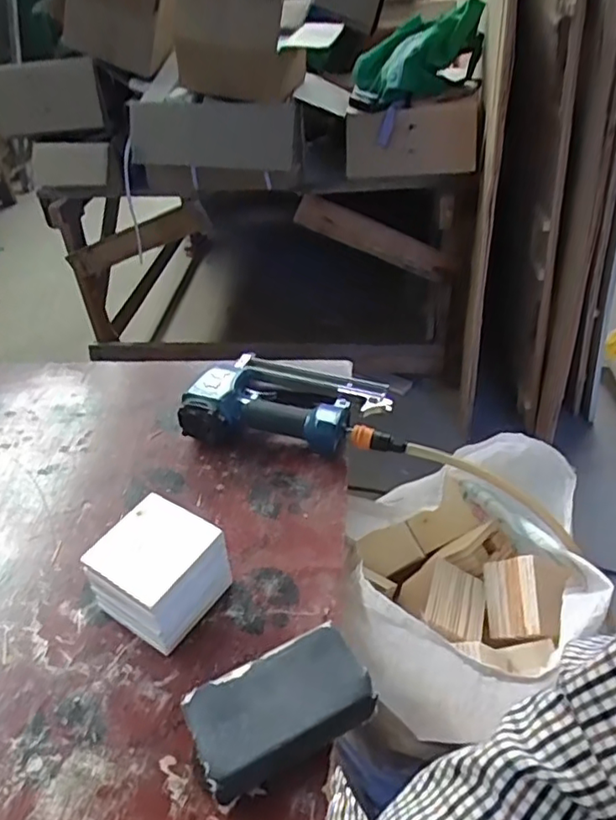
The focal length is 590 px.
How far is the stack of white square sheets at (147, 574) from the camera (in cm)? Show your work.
Edge pixels: (203, 518), (114, 620)
Real size ~ 12.3 cm
Size in pixels = sqrt((203 - 114)**2 + (620 - 518)**2) = 135 px
Distance from the camera = focal length * real size / size in pixels = 590 * 12.3 / 135 = 53.8 cm
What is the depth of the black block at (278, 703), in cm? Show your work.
Edge pixels: (197, 758), (365, 668)
Real size ~ 14.9 cm
Size in pixels = sqrt((365 - 197)**2 + (758 - 668)**2) = 191 px
Distance from the camera = focal length * real size / size in pixels = 590 * 14.9 / 191 = 46.0 cm
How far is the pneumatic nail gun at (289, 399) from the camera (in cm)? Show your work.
Edge pixels: (187, 389), (391, 412)
Real size ~ 25.8 cm
Size in pixels = sqrt((391 - 187)**2 + (412 - 389)**2) = 205 px
Distance from the camera = focal length * real size / size in pixels = 590 * 25.8 / 205 = 74.3 cm
